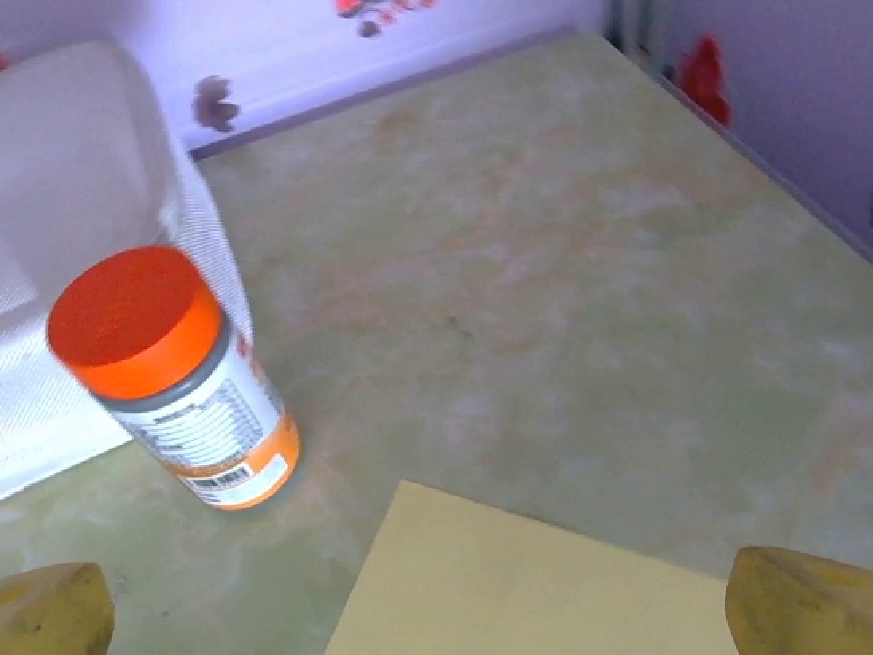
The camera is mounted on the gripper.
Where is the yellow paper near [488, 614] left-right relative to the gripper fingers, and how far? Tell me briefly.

From here, 2.8 cm right.

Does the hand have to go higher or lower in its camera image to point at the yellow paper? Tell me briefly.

Looks like down.

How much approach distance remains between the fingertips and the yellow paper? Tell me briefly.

Approximately 9.2 cm.

